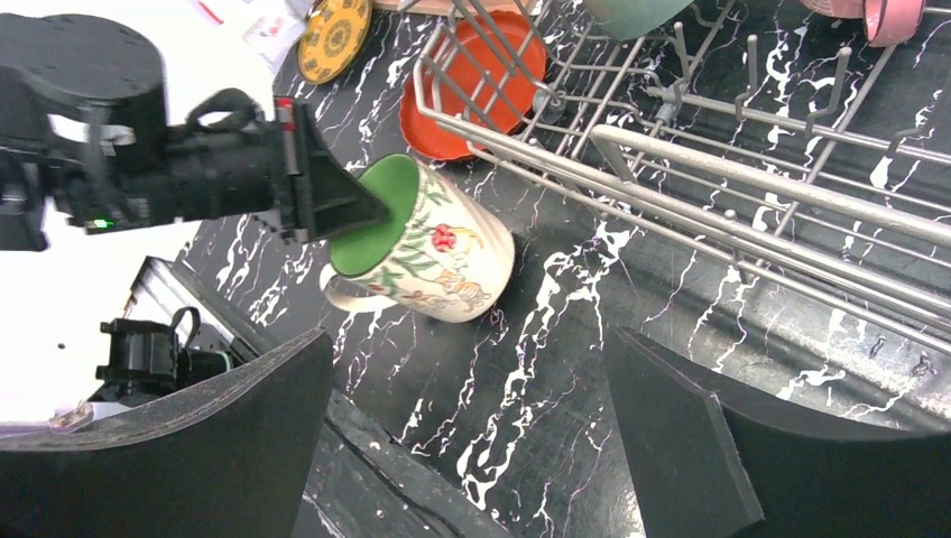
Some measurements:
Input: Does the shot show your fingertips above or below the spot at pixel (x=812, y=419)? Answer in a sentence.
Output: The fingertips appear above the spot at pixel (x=812, y=419) in the shot.
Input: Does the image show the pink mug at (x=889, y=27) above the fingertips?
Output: Yes.
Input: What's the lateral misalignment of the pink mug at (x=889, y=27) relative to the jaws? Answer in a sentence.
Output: The TCP must translate sideways to align with the pink mug at (x=889, y=27), by 225 mm right.
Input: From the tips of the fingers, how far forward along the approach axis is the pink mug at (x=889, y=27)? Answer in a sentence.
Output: In the pointing direction, the distance still to close between the jaws and the pink mug at (x=889, y=27) is 181 mm.
